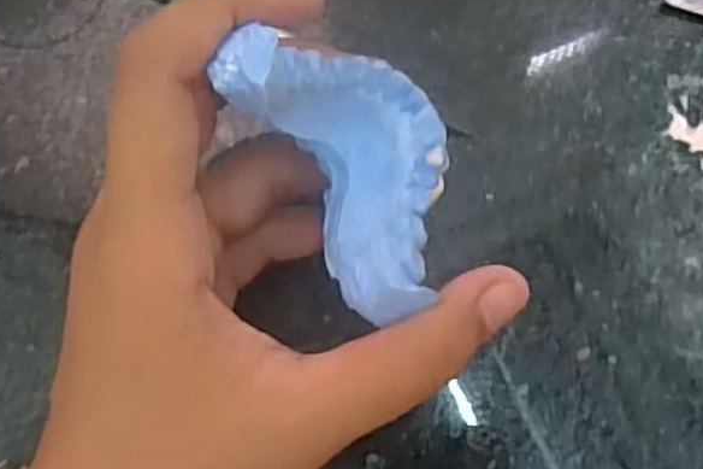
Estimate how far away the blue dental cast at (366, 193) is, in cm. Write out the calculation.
Endpoints: (248, 24), (425, 309)
Real span ≈ 7.4 cm
Span in pixels = sqrt((425 - 248)^2 + (309 - 24)^2) = 335 px
Focal length ≈ 870 px
Distance from the camera = focal length * real span / span in pixels = 870 * 7.4 / 335 = 19.2 cm
